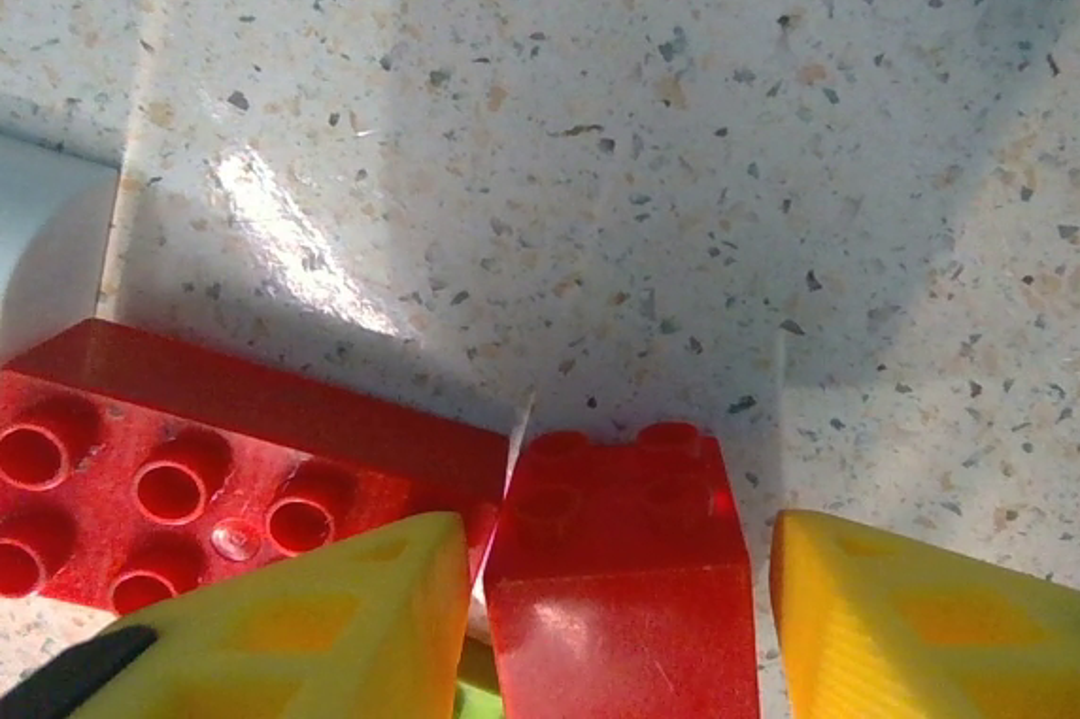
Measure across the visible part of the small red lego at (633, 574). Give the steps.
Physical span ≈ 3.0 cm
Endpoints: (485, 584), (749, 568)
Span in pixels = √((749 - 485)² + (584 - 568)²) = 264 px
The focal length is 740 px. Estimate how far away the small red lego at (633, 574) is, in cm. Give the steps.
Depth = focal length × physical span / span in pixels = 740 × 3.0 / 264 = 8.4 cm
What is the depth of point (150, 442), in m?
0.098
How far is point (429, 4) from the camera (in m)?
0.101
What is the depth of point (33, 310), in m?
0.099
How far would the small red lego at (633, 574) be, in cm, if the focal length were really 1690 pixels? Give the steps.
Depth = focal length × physical span / span in pixels = 1690 × 3.0 / 264 = 19.2 cm
